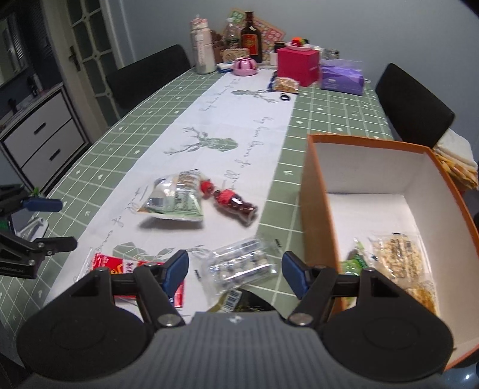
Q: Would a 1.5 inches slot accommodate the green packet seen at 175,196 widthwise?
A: No
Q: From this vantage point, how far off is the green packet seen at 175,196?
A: 12.6 inches
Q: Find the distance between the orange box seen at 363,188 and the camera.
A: 13.1 inches
